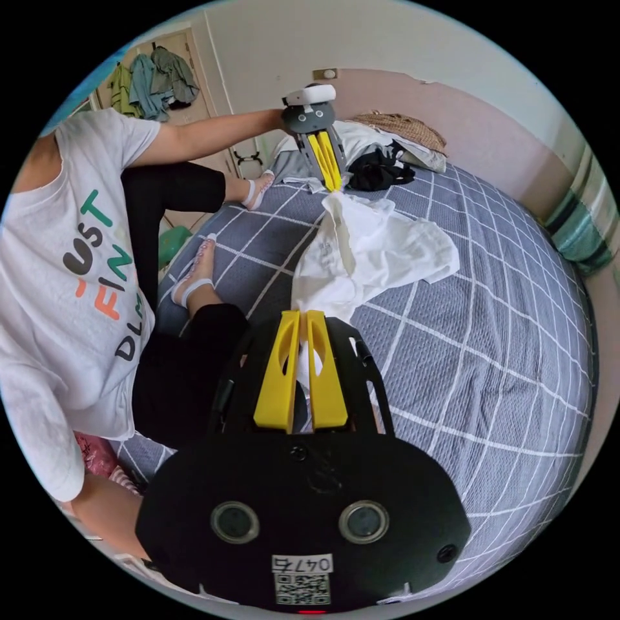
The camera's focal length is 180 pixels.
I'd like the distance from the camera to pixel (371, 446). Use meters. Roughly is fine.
0.05 meters.

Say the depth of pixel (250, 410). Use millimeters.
61 millimeters.

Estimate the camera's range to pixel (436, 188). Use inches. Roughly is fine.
22 inches.

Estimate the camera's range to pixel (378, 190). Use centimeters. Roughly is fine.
56 centimeters.

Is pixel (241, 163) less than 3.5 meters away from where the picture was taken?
Yes.

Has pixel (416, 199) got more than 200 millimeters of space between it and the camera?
Yes.

